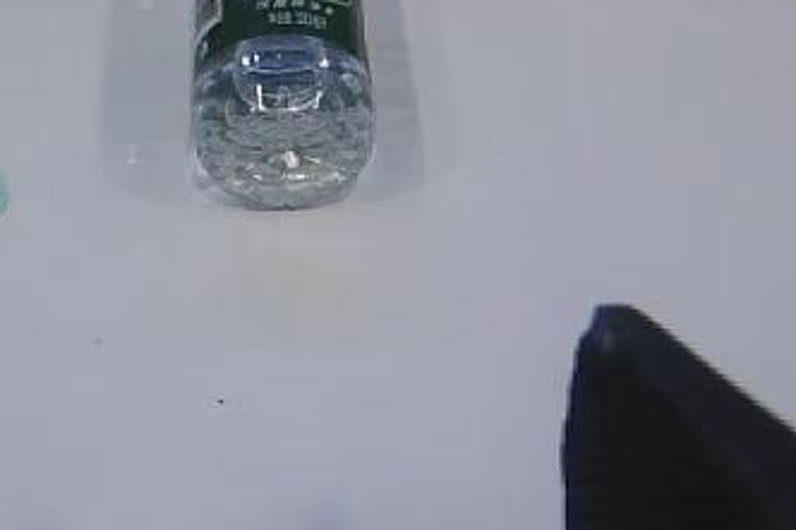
**How far ahead of the fingertips is the bottle, measured along the gripper's pointing direction (centimeters)?**
25.9 centimeters

**How far to the left or right of where the gripper is pointing is the bottle (centimeters)?**
right by 1.3 centimeters

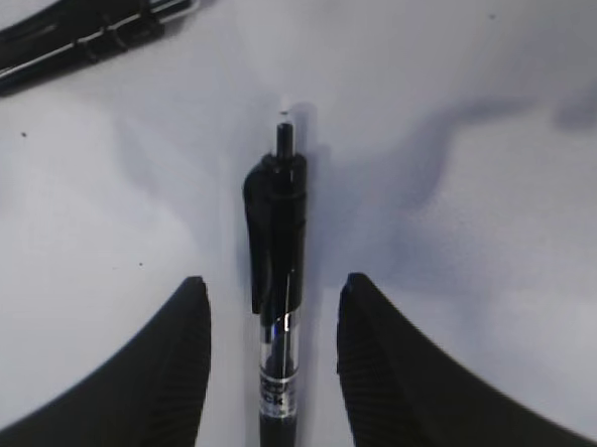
**How far ahead of the fingertips is the black pen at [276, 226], measured along the gripper's pointing direction (centimeters)?**
1.0 centimeters

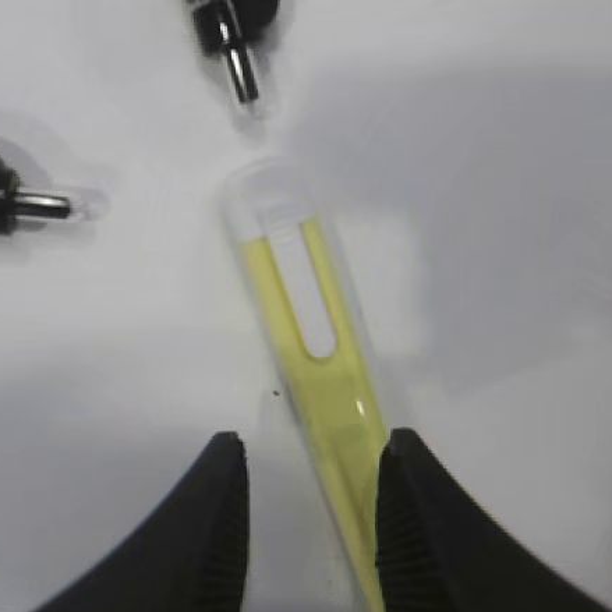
**How far ahead of the fingertips is the knife at [308, 350], measured along the gripper's pointing direction (centimeters)?**
1.5 centimeters

